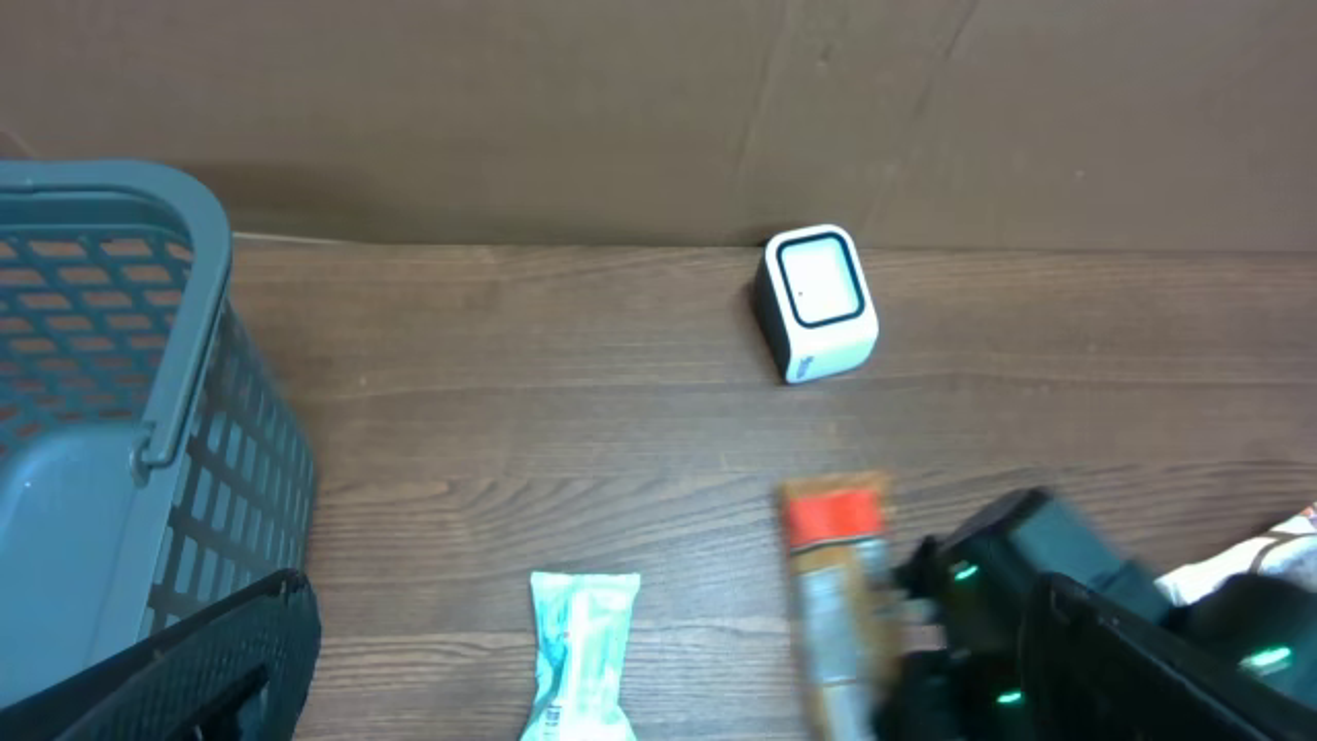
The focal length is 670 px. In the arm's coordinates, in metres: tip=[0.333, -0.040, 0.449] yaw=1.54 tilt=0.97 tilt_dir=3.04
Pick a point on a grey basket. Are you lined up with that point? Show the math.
Grey basket: pixel (157, 470)
Going straight down, the gripper lands at: (589, 718)
Offset right in the image ≈ -0.205 m
Offset up in the image ≈ 0.088 m
Image right, in the arm's axes = (cos(yaw), sin(yaw)) = (cos(1.54), sin(1.54)) = (0.031, 1.000)
Image up, in the arm's axes = (-sin(yaw), cos(yaw)) = (-1.000, 0.031)
Move = offset right × image right + offset up × image up = -0.205 × (0.031, 1.000) + 0.088 × (-1.000, 0.031) = (-0.094, -0.202) m
New position = tip + move = (0.333, -0.040) + (-0.094, -0.202) = (0.239, -0.242) m
Distance to move = √((-0.094)² + (-0.202)²) = 0.223 m
Lined up (within 0.02 m)? 0.223 ≥ 0.02, so no
